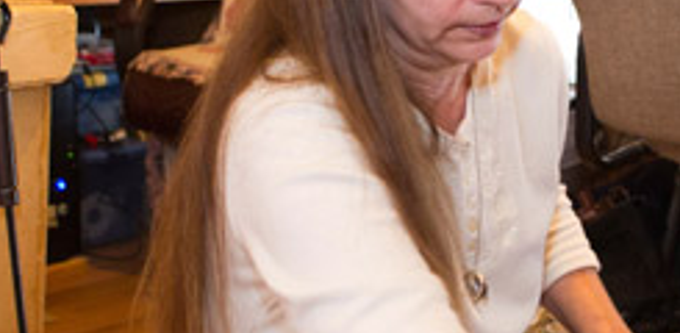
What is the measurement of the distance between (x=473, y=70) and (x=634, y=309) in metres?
1.84

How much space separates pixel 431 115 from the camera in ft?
3.67

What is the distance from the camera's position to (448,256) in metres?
1.03

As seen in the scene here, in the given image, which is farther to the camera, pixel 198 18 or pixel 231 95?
pixel 198 18

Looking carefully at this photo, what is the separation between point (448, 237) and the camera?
3.44ft

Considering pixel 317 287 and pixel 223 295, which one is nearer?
pixel 317 287

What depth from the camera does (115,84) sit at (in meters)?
3.85

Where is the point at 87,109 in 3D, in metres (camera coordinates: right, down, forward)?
(-0.63, -0.14, 3.82)

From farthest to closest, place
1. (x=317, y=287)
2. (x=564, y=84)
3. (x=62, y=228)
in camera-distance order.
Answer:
(x=62, y=228)
(x=564, y=84)
(x=317, y=287)

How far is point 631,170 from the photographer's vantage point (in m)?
3.05

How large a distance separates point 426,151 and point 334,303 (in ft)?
0.68

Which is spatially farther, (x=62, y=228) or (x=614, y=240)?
(x=62, y=228)

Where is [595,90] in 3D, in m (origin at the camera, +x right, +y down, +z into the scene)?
(0.42, -0.12, 2.42)

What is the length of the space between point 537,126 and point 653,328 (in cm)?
180

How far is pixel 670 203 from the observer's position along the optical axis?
10.2 ft

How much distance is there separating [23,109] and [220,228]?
44 cm

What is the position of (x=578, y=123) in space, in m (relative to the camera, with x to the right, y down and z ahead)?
(0.42, -0.07, 2.61)

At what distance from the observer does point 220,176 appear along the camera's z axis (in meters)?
1.03

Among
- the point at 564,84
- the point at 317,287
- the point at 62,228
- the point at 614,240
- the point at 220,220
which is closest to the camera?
the point at 317,287

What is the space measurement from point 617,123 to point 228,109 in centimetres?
147

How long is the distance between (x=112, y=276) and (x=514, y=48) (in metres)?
2.52

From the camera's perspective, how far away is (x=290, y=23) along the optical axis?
3.41 feet

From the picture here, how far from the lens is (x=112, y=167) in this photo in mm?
3845
